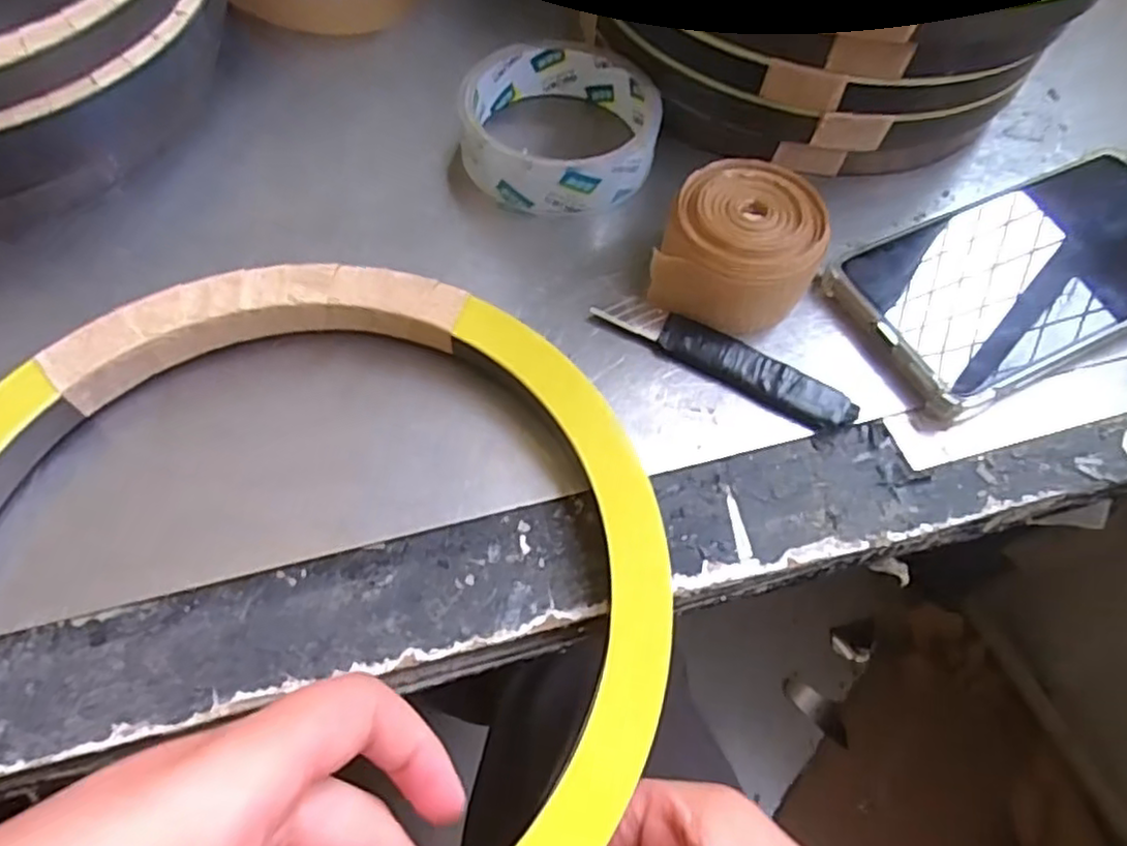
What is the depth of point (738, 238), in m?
0.252
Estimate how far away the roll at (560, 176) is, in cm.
31.1
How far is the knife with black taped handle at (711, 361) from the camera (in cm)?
26.3
